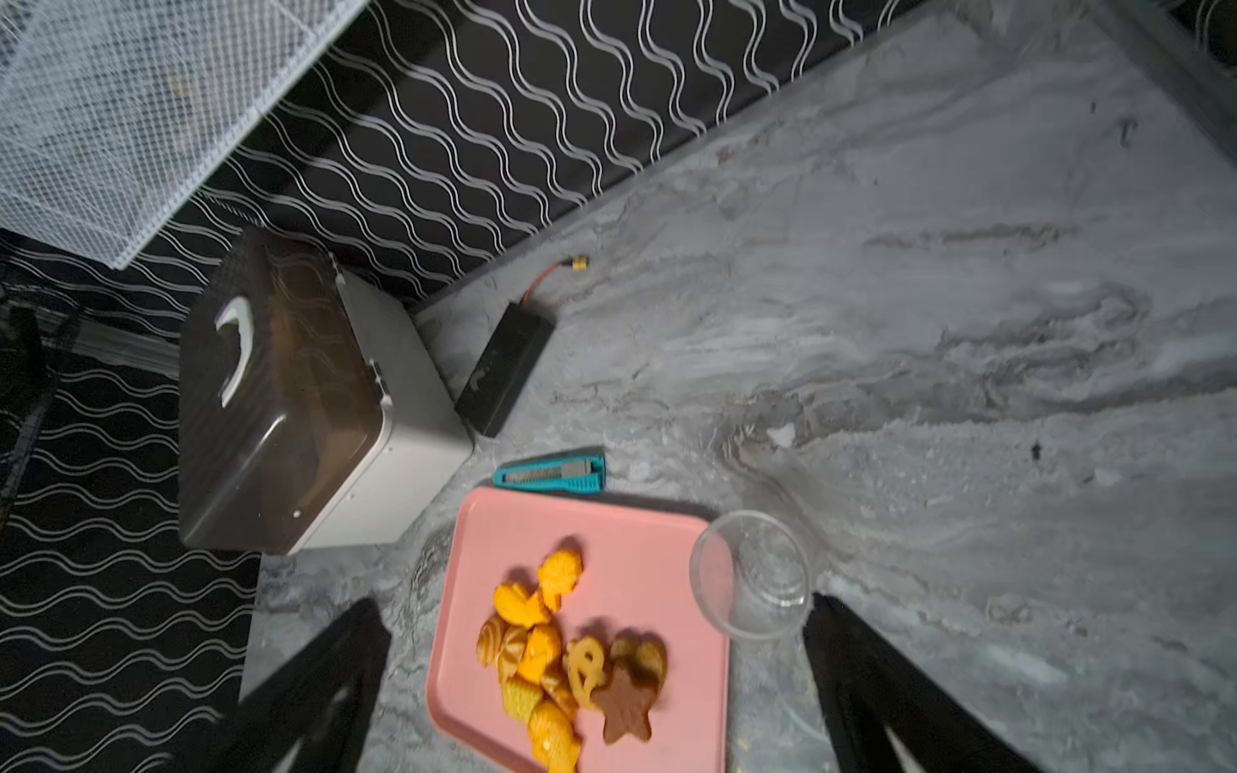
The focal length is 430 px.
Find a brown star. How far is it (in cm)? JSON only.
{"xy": [625, 699], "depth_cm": 32.9}
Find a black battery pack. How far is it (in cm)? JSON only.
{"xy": [522, 334], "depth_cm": 50.1}
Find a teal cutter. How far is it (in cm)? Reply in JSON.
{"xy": [573, 473], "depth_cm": 43.0}
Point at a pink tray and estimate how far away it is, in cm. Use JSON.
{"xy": [633, 591], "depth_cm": 37.8}
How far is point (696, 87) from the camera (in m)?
0.458
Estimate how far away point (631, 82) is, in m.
0.447
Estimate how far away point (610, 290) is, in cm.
48.7
